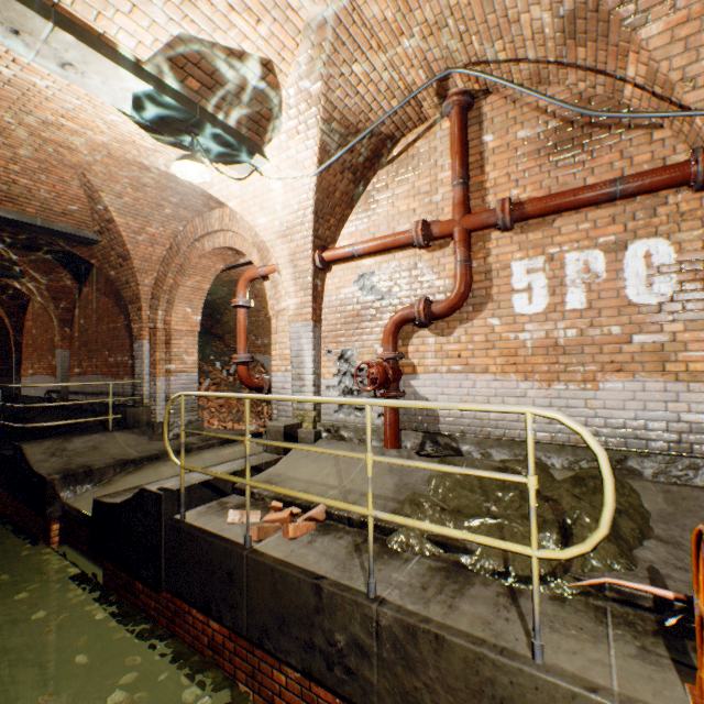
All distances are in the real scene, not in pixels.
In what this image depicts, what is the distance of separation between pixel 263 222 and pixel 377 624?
16.9 ft

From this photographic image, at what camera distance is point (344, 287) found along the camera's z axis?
17.4ft

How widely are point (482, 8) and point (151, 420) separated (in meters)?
8.89

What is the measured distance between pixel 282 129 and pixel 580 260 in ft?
12.2

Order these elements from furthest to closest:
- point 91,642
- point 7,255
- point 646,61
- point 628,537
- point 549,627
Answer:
point 7,255, point 91,642, point 646,61, point 628,537, point 549,627

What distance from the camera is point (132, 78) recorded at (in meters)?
3.31

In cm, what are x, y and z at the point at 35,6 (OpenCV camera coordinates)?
(-243, -265, 270)

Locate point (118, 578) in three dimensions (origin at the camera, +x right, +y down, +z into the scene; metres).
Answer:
(-2.87, 2.77, 4.32)

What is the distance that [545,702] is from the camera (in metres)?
1.74

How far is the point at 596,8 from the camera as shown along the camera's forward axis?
276cm

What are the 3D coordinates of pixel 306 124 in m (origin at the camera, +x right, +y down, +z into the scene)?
(-0.54, -2.69, 4.16)

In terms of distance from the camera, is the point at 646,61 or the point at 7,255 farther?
the point at 7,255

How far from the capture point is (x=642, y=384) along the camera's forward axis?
11.0ft

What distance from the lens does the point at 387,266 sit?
4.91 m

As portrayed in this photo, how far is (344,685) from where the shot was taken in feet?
7.84

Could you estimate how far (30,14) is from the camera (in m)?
2.71

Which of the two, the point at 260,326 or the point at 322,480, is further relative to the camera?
the point at 260,326

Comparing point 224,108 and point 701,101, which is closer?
point 701,101

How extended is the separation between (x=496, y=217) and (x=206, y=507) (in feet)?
15.1

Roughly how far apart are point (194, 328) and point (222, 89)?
5701 millimetres

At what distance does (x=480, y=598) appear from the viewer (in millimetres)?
2324

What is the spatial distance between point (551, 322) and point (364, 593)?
317 cm

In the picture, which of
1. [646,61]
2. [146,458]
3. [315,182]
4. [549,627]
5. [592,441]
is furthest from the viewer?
[146,458]
